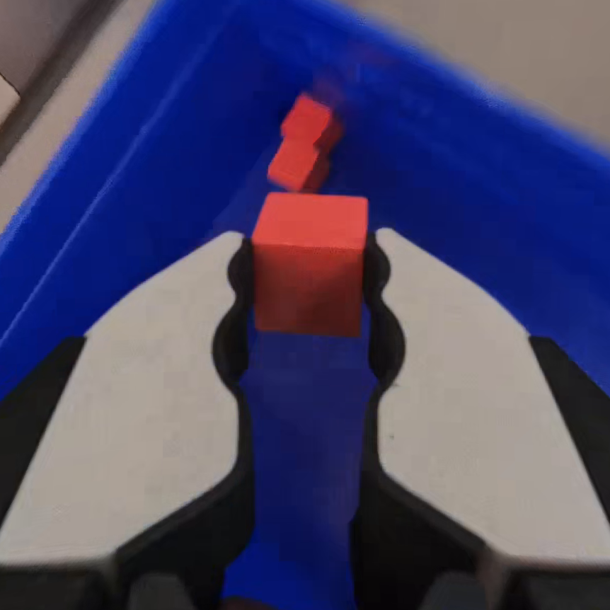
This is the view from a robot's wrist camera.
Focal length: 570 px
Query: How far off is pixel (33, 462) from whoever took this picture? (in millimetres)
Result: 74
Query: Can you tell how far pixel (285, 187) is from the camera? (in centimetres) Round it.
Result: 27
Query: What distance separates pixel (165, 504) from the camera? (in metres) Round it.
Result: 0.07
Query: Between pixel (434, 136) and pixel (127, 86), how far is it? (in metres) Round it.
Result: 0.12
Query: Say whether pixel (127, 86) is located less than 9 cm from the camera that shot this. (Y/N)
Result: N
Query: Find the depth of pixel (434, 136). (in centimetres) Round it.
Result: 21
